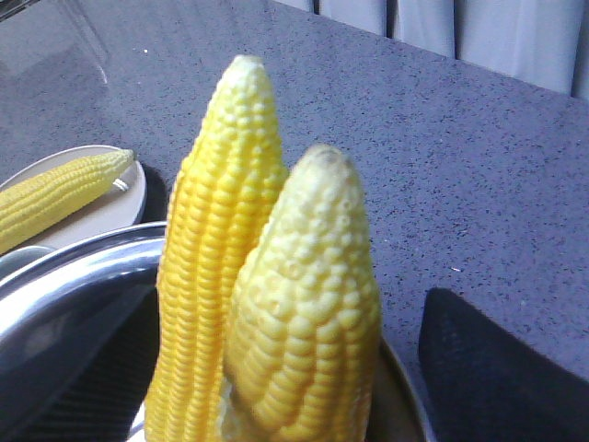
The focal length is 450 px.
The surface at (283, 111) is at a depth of 19 in.
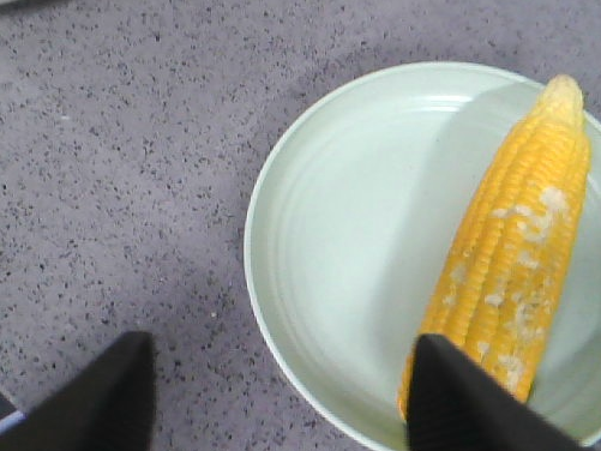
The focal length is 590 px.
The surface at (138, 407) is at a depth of 4 in.
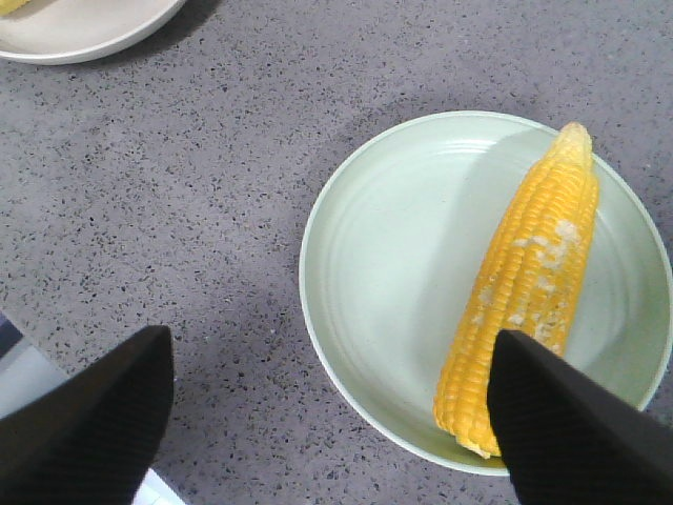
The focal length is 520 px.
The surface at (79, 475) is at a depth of 3 in.
